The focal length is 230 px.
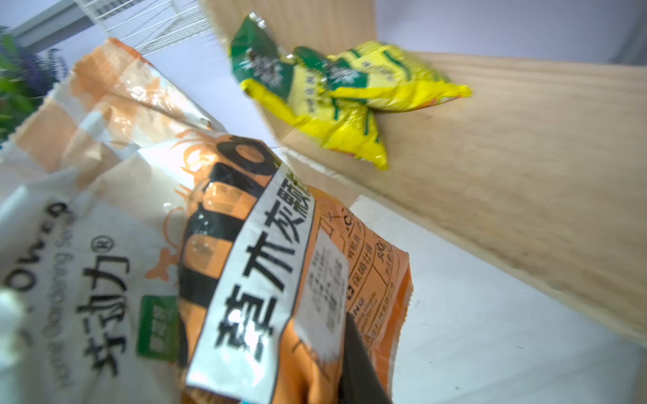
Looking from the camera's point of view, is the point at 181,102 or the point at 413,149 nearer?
the point at 181,102

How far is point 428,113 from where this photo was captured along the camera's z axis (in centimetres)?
22.2

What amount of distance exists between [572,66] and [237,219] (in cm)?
30.2

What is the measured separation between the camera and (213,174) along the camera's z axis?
0.226 ft

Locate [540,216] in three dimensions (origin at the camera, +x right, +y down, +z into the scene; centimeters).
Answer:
(13.7, 1.2, 14.1)

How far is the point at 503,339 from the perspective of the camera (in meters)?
0.276

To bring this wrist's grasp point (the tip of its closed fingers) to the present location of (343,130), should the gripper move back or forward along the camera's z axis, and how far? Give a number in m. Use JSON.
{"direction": "forward", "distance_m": 0.085}

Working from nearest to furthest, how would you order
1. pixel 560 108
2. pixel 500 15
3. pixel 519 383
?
pixel 560 108, pixel 519 383, pixel 500 15

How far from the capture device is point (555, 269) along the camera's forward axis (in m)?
0.124

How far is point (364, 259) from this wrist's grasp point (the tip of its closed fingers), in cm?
3.5

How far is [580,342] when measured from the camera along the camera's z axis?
0.254 metres

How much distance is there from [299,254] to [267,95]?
0.101 metres

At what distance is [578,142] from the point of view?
6.28 inches

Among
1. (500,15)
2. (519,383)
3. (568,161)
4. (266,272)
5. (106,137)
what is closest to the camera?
(266,272)

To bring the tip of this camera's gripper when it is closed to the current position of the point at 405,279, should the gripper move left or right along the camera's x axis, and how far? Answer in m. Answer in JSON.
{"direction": "right", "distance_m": 0.048}

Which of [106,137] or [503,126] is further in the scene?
[503,126]

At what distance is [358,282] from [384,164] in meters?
0.121

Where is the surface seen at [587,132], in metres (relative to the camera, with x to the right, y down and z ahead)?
(0.191, -0.042, 0.161)

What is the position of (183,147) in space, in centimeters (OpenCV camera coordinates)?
(-4.6, -1.6, 7.7)

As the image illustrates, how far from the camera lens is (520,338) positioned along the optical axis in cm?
27.1

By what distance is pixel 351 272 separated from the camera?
10.1cm

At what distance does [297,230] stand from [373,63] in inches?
7.46

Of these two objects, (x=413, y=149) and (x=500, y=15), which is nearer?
(x=413, y=149)

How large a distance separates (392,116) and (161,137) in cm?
20.9

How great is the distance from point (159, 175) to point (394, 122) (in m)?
0.211

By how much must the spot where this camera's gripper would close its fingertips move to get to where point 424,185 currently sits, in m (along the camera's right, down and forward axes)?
(0.082, -0.059, 0.084)

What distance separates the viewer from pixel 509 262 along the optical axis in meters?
0.133
